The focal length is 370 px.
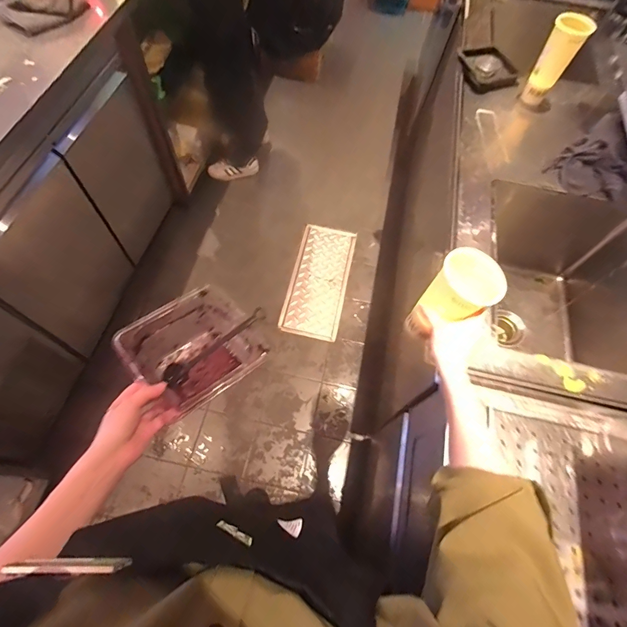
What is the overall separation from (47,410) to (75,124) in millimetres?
845

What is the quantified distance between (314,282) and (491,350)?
1.031 metres

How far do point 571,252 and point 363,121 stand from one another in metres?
1.540

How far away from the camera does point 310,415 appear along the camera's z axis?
1372 mm

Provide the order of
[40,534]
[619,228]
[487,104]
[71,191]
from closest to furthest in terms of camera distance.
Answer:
[40,534] < [619,228] < [487,104] < [71,191]

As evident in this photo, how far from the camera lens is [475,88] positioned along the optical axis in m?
1.006

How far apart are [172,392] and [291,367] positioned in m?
0.870

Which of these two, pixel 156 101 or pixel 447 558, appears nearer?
pixel 447 558

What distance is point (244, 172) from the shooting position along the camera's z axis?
72.81 inches

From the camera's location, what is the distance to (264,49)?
6.917 ft

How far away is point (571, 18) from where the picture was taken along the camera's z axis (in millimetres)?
839

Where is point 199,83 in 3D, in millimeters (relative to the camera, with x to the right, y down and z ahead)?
(-484, -980, 1565)

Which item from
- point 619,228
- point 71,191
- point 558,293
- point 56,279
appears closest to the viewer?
point 619,228

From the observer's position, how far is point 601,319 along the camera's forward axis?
90.3cm

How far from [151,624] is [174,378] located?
15.69 inches

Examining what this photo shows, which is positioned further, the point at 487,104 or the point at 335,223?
the point at 335,223

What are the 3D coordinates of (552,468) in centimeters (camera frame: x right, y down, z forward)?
(38.5, 25.0, 59.1)

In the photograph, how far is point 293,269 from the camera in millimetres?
1678

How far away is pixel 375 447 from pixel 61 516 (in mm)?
1064

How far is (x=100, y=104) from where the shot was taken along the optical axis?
3.687 ft

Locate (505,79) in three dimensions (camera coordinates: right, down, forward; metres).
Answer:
(0.529, -0.642, 1.009)

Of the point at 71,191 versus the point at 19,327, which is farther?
the point at 71,191

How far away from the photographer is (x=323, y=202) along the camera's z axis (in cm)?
190.1
